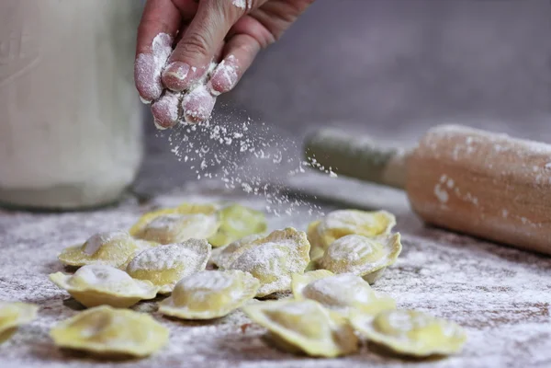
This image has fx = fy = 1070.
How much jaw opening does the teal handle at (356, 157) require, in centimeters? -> 3.1 cm
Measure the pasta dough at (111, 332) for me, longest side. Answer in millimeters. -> 56 mm
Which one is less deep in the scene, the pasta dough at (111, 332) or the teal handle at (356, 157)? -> the pasta dough
